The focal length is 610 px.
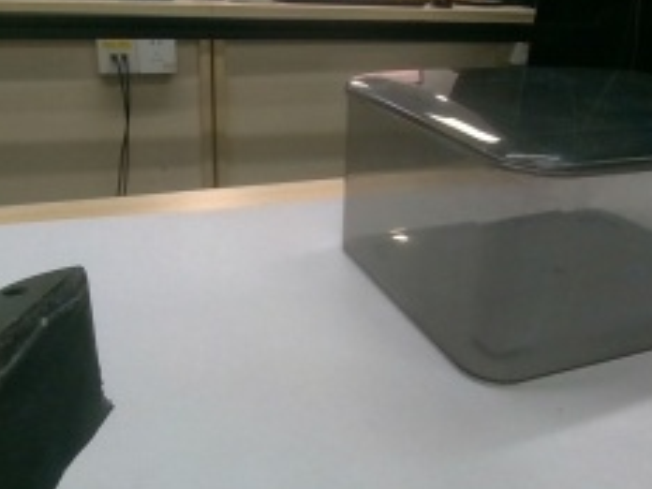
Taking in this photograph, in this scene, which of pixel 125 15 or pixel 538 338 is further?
pixel 125 15

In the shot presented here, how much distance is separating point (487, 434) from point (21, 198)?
55.41 inches

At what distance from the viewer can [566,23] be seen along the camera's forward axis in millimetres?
1390

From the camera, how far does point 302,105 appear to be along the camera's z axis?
161.2 cm

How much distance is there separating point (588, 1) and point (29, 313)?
1.553 m

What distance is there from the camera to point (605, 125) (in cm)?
26.1

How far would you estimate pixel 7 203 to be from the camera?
139.8 cm

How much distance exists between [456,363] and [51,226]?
10.67 inches

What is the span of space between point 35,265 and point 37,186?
1181 mm

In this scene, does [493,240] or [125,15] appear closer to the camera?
[493,240]

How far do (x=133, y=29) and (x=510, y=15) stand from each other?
85.0 cm

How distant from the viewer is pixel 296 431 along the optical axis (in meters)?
0.235

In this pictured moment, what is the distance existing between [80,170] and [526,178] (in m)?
1.375

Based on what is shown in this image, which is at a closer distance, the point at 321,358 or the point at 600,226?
the point at 600,226

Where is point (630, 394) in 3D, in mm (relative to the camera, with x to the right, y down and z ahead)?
(133, 66, 264)

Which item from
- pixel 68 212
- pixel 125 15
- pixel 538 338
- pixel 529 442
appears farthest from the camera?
pixel 125 15

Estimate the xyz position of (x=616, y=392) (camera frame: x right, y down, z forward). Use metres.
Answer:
(0.127, 0.064, 0.265)

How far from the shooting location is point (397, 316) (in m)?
0.314

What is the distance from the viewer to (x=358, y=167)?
1.122 feet

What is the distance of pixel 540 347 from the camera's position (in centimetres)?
26.1

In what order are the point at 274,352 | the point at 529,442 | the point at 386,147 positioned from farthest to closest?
1. the point at 386,147
2. the point at 274,352
3. the point at 529,442

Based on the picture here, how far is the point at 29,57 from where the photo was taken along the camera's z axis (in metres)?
1.290

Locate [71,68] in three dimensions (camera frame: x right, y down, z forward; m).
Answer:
(-0.555, -0.383, 1.329)
